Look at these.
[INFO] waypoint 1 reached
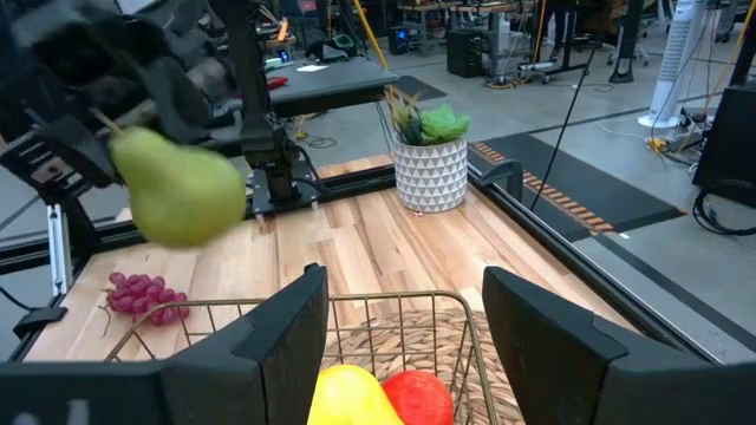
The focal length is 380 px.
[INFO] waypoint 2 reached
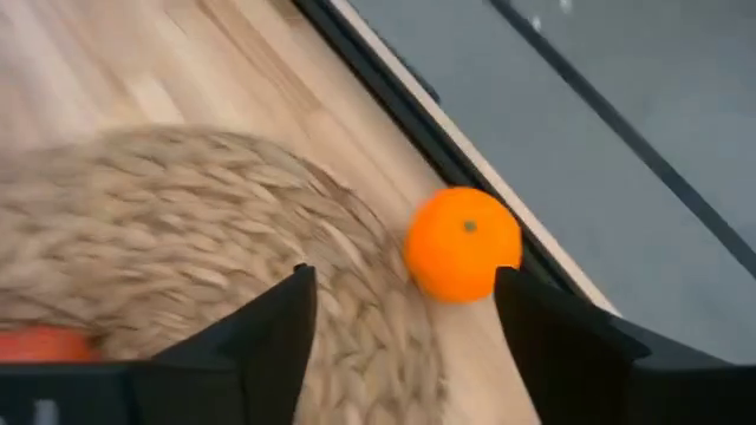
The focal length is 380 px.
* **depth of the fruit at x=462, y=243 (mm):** 234
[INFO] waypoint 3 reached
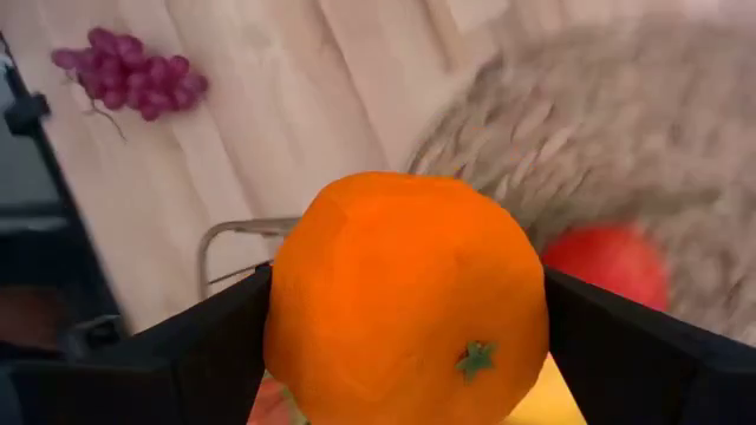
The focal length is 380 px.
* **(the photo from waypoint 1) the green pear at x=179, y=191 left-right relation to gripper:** left
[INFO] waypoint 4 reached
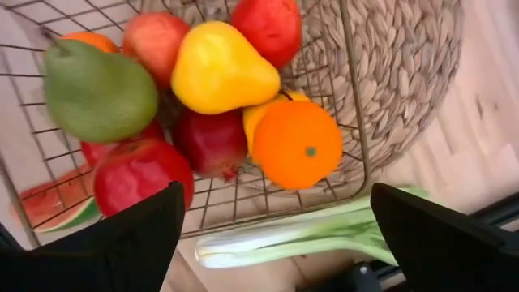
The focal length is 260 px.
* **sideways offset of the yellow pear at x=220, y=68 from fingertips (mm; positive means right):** -40
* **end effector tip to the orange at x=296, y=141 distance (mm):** 90
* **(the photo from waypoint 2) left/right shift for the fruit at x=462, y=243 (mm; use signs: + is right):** 41
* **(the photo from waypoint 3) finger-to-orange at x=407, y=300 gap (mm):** 36
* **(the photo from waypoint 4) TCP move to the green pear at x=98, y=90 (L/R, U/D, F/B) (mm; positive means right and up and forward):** -124, 28, 90
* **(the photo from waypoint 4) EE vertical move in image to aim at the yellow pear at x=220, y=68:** up
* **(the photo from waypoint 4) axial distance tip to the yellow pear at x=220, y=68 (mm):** 112
